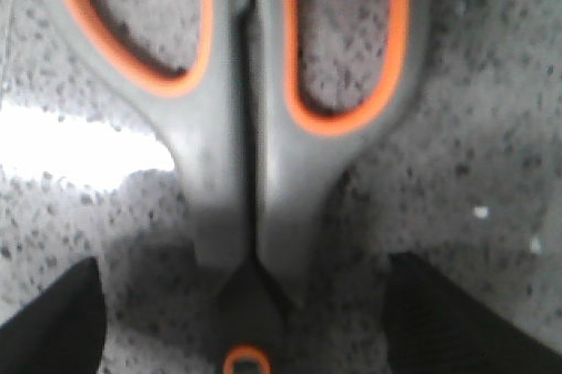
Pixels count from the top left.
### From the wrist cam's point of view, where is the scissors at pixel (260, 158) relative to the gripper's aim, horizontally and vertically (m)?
0.002 metres right and 0.029 metres up should do it.

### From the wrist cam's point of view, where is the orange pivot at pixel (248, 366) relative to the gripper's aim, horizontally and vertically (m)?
0.001 metres left and 0.018 metres down should do it.

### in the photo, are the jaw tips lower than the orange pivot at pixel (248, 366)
No.

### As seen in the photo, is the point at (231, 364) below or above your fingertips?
In the photo, the point at (231, 364) is below the fingertips.

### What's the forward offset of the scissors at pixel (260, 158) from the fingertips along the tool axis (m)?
Still 0.009 metres.

